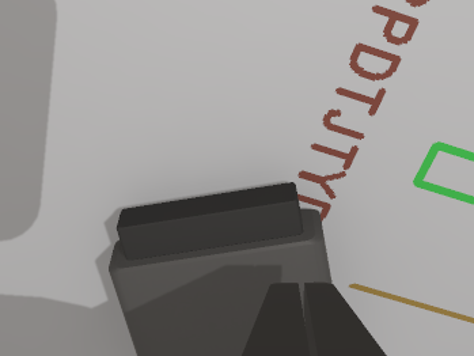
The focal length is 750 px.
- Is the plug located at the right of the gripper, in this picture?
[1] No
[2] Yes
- 1
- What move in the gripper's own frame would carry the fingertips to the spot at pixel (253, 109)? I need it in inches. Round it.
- 0 in left, 1 in up, 1 in forward
